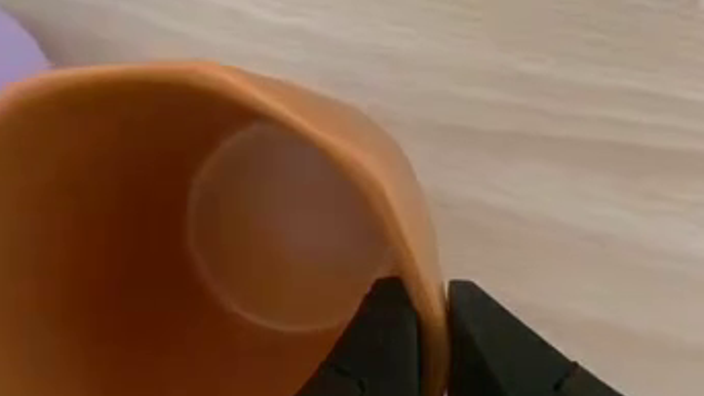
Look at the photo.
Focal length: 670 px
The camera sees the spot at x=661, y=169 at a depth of 0.234 m.
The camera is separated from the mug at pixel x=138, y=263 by 0.150 m.
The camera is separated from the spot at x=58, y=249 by 0.130 m.
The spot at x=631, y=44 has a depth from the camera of 0.236 m.
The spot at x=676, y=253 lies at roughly 0.233 m from the camera.
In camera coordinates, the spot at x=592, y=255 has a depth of 0.236 m.
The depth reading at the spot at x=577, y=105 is 0.238 m.
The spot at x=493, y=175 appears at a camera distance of 0.241 m.
